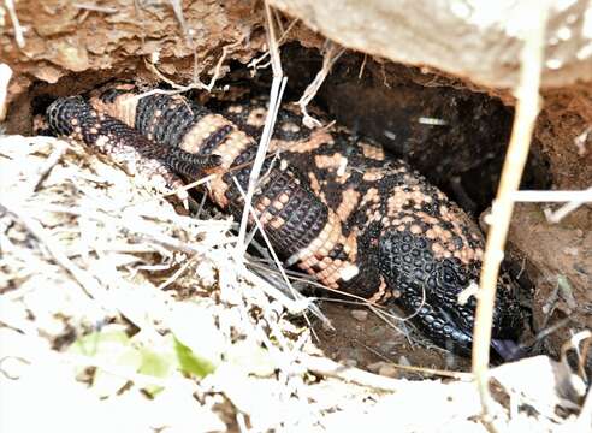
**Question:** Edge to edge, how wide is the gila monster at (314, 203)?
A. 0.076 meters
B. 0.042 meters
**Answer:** A

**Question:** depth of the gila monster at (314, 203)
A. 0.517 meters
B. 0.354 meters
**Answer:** A

